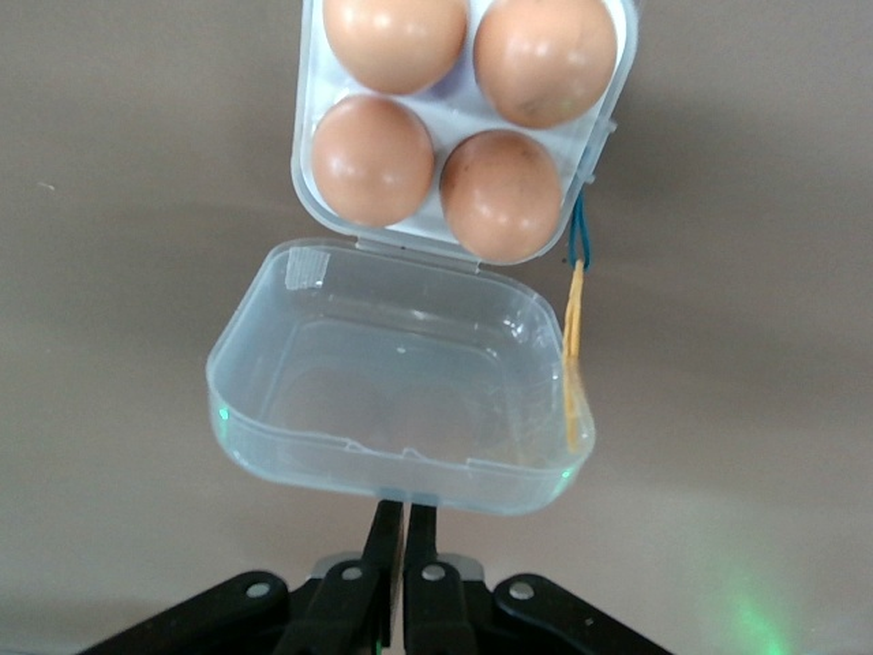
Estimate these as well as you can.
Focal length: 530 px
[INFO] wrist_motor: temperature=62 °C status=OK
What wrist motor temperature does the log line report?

62 °C

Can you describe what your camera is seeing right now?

An open, clear plastic container lies on a plain brownish-grey surface, with brown eggs in one half and the other half empty. A blue loop and a yellow band are attached at its side. Black gripper jaws reach in from the bottom, and there is a green glow at the lower right.

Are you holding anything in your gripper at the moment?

The jaws look closed with nothing clearly held between them, though their tips are right at the edge of the clear plastic lid.

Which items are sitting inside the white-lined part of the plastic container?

Brown eggs are sitting in the white-lined part of the container.

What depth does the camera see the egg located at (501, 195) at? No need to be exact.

It's roughly 175 mm from the lens.

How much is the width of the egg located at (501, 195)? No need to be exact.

My estimate is 42 mm.

